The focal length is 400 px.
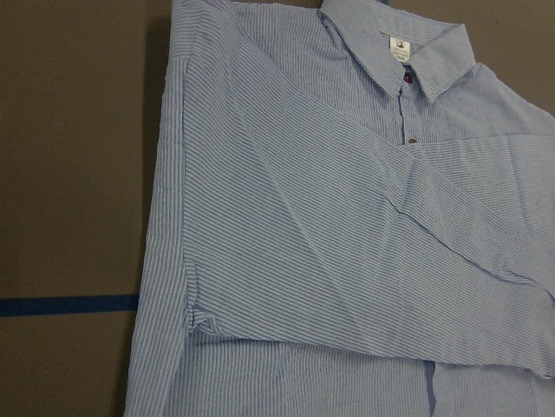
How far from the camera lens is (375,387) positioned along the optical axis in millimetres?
306

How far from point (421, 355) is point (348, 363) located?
0.065 meters

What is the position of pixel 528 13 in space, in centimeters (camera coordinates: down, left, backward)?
(-26.4, -33.6, -53.7)

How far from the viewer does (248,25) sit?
334 mm

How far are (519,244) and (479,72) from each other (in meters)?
0.195

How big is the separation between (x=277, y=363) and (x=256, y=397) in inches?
1.00

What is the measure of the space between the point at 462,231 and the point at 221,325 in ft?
0.827

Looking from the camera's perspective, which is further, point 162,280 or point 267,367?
point 267,367

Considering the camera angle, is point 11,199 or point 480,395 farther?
point 480,395

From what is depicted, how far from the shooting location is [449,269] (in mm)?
365

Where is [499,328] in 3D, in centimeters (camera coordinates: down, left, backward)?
(10.9, -20.4, -37.1)

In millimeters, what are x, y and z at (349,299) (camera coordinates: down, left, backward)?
(68, -55, -309)

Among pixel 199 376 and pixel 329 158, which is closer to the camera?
pixel 199 376

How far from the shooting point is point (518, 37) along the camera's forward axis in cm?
51.2

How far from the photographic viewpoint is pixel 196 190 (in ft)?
0.884

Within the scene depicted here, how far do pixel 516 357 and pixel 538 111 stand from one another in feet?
0.999

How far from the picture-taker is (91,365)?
234 millimetres

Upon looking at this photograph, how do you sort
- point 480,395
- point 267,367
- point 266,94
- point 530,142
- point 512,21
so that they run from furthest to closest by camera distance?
1. point 512,21
2. point 530,142
3. point 480,395
4. point 266,94
5. point 267,367

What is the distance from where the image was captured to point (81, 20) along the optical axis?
0.274 m

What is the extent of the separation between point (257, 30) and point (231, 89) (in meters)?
0.064

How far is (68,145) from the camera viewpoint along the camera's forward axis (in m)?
0.253

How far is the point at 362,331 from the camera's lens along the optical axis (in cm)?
31.0

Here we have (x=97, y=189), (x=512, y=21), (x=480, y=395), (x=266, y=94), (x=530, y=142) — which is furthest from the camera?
(x=512, y=21)
